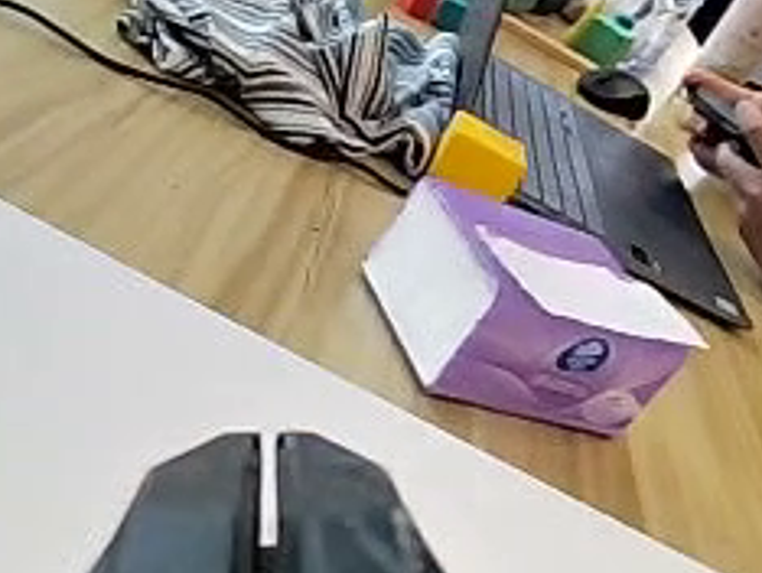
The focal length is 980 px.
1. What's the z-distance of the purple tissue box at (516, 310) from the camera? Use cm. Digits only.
43.2
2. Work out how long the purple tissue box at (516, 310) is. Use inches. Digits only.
6.1
